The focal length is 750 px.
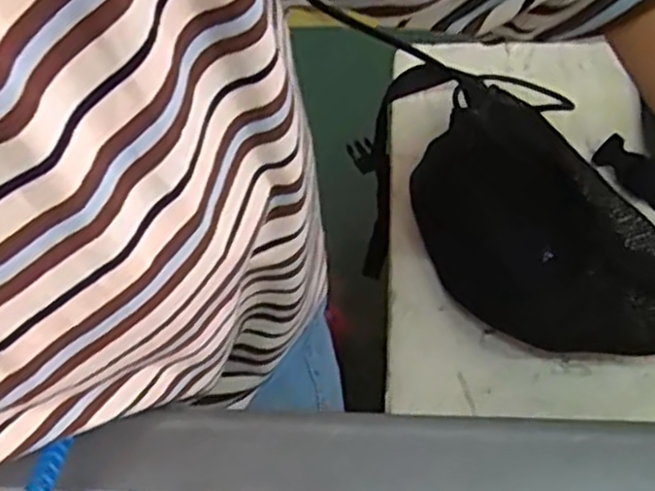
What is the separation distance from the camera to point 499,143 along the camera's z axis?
1.829 ft

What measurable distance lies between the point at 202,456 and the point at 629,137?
1.536 ft

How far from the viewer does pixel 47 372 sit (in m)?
0.242

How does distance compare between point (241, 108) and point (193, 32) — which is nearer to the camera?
point (193, 32)

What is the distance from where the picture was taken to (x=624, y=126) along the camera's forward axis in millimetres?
617

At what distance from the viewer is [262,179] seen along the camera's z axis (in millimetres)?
279

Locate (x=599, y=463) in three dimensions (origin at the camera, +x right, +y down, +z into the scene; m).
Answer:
(0.105, 0.084, 0.281)

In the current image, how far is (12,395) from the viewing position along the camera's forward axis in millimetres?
241

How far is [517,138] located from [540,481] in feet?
1.076

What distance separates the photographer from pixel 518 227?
1.812ft

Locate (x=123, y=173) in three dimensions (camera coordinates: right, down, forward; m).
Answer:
(-0.059, -0.021, 0.224)

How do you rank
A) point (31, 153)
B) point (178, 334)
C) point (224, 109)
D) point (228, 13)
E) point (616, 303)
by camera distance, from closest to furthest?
point (31, 153)
point (228, 13)
point (224, 109)
point (178, 334)
point (616, 303)

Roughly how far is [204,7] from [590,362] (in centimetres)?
41.7

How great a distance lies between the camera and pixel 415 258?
0.596 metres

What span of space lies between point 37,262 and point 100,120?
45 millimetres

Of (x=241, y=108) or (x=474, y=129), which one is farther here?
(x=474, y=129)

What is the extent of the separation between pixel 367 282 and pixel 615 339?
507 millimetres

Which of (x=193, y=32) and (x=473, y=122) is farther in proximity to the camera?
(x=473, y=122)

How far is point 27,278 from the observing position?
0.222 meters

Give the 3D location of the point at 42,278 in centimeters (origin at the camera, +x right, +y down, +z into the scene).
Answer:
(-8.3, 1.0, 22.4)

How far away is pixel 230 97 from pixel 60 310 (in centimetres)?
8.5

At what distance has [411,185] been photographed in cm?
61.5

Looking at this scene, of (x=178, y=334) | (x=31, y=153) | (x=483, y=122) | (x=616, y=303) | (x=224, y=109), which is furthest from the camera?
(x=483, y=122)
